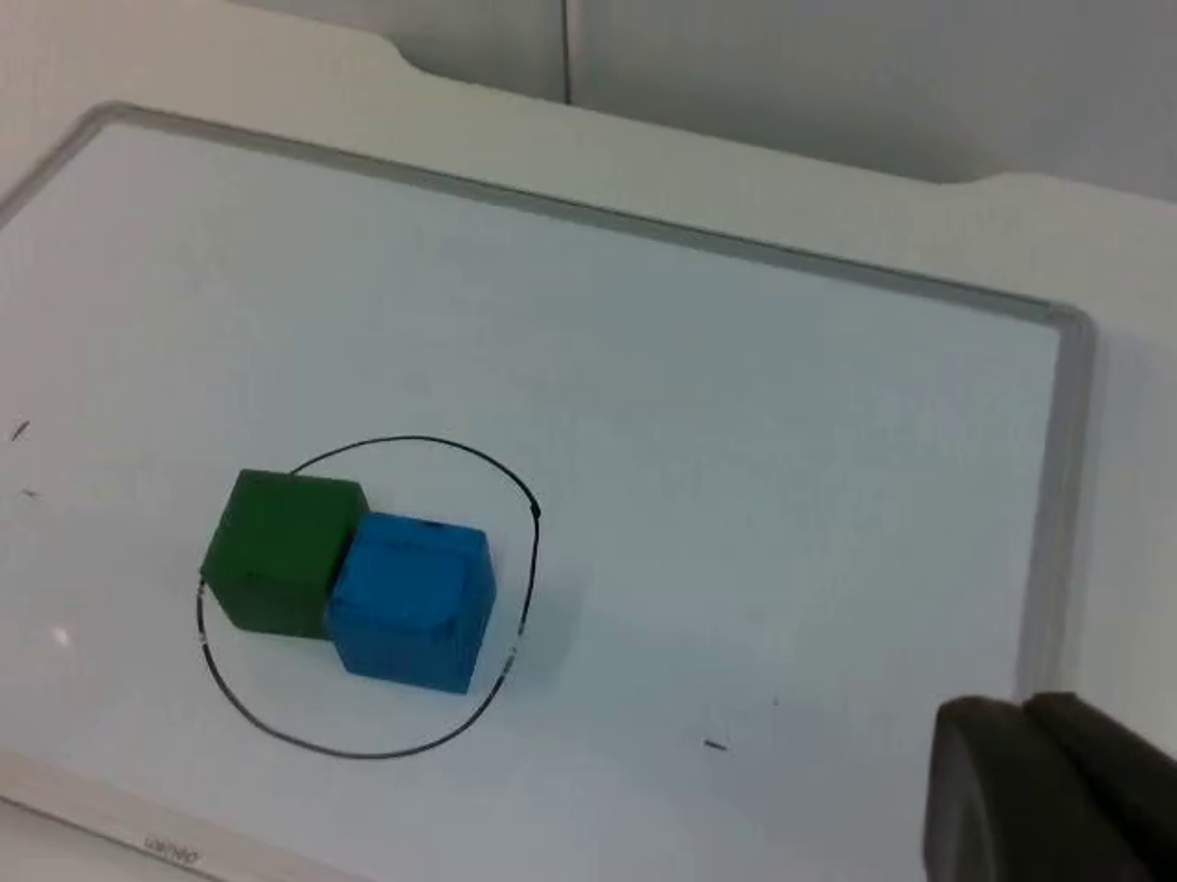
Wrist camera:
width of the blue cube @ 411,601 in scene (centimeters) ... 6.3
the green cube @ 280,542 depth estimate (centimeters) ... 43.0
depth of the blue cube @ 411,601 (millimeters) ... 412
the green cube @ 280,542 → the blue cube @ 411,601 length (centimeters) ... 5.9
